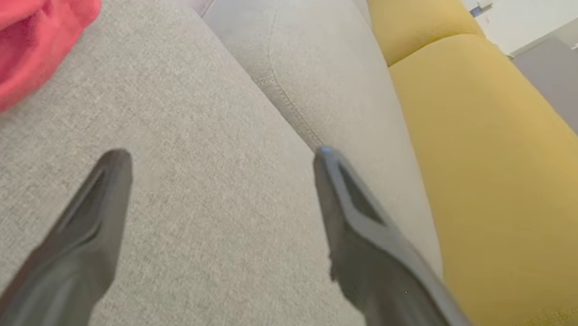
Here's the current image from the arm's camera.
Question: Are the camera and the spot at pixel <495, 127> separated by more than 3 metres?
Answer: No

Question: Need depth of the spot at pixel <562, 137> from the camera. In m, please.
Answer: Around 1.100 metres

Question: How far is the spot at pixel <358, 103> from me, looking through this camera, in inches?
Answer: Around 31.8 inches

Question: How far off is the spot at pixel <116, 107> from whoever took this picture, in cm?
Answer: Around 22.7 centimetres

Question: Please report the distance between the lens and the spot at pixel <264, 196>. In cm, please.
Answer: Around 31.8 centimetres

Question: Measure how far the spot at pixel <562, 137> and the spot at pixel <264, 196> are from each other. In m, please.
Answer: Around 0.999 metres

